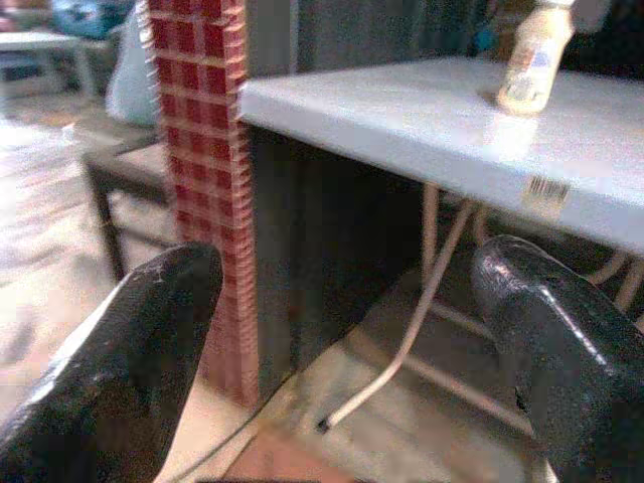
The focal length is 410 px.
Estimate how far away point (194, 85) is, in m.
0.530
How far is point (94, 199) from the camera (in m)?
1.051
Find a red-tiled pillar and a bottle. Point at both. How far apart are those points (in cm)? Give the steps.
Red-tiled pillar: pixel (199, 34), depth ≈ 49.1 cm
Bottle: pixel (544, 34), depth ≈ 43.3 cm
Offset across the image ≈ 38.5 cm
Depth offset = 49.1 - 43.3 = 5.8 cm
Distance = √(offset across the image² + depth offset²) = √(38.5² + 5.8²) = 38.9 cm
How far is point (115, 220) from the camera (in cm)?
109.6
